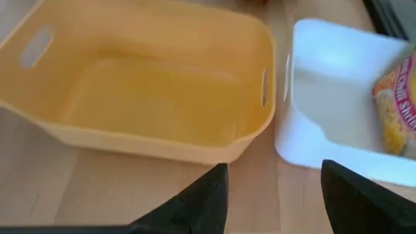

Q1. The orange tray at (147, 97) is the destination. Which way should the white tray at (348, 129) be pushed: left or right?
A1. Left

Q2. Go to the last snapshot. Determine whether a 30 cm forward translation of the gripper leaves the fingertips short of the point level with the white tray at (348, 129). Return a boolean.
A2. False

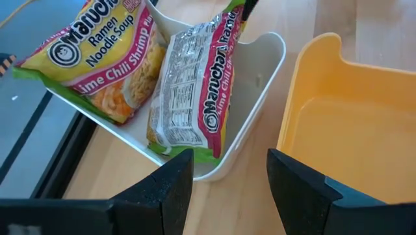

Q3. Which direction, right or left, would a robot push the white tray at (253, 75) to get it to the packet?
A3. Left

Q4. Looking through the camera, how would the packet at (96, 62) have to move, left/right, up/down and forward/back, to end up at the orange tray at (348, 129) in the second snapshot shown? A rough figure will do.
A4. Right by 24 cm, down by 6 cm, forward by 2 cm

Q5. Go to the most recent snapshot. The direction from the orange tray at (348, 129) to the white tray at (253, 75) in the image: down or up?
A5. Up

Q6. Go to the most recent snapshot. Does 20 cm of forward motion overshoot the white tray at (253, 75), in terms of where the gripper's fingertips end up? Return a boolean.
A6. True

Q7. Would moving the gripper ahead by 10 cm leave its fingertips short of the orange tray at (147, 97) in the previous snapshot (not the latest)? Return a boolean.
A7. True

